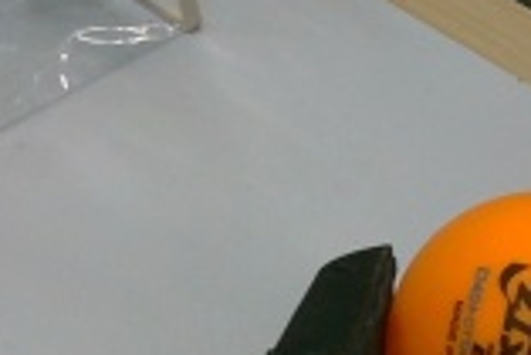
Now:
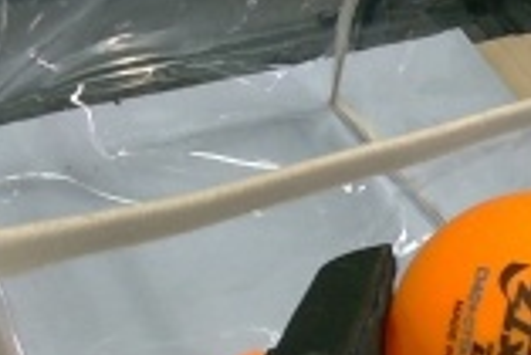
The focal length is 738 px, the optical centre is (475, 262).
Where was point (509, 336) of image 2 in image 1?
moved
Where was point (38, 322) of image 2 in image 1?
out of view
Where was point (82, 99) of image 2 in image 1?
out of view
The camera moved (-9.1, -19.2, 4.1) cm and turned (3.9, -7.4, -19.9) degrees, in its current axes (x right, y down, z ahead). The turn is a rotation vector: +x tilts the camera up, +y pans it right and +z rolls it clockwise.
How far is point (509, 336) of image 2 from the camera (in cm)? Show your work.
Match in image 1: it moved, so can't triangulate
Estimated depth ~ 6.7 cm
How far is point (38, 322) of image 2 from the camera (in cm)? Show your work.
Match in image 1: out of view, so can't triangulate
Estimated depth ~ 33.2 cm
